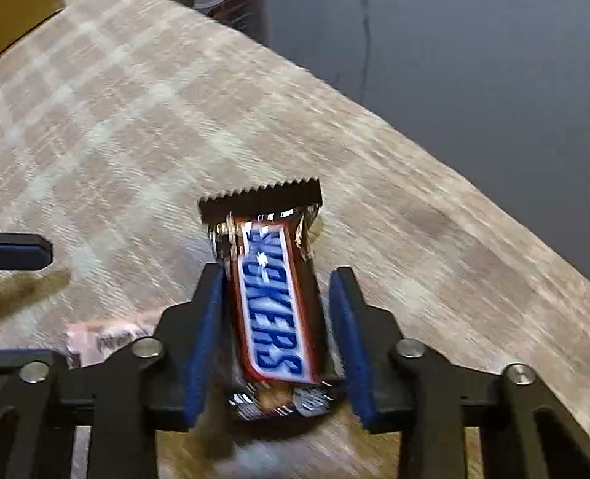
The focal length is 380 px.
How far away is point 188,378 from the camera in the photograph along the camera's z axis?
7.6 centimetres

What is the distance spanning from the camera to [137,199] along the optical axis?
0.478 ft

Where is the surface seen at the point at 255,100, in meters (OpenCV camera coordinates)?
(-0.018, -0.063, 0.165)

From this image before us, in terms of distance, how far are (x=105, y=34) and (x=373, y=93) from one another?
59.2cm

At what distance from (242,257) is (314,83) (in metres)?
0.101

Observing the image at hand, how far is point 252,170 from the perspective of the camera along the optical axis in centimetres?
15.0

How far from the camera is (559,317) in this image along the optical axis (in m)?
0.123

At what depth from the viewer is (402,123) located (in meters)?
0.691

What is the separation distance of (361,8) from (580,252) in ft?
1.966

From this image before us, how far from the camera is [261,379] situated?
0.104m

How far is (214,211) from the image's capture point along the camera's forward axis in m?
0.126

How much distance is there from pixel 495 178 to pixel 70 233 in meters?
0.664

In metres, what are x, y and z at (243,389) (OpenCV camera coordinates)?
(-0.014, 0.045, 0.106)

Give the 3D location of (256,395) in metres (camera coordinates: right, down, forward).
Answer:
(-0.011, 0.046, 0.105)

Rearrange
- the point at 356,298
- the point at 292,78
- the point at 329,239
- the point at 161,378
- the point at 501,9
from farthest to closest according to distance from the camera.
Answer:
the point at 501,9
the point at 292,78
the point at 329,239
the point at 356,298
the point at 161,378

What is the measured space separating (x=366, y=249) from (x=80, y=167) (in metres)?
0.130

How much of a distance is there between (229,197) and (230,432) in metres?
0.080

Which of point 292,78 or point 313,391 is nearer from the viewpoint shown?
point 313,391

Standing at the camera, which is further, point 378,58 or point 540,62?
point 378,58

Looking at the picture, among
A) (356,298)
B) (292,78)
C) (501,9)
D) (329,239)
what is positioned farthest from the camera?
(501,9)

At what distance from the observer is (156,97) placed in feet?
0.547

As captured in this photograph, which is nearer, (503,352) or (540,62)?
(503,352)

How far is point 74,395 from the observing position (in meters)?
0.066
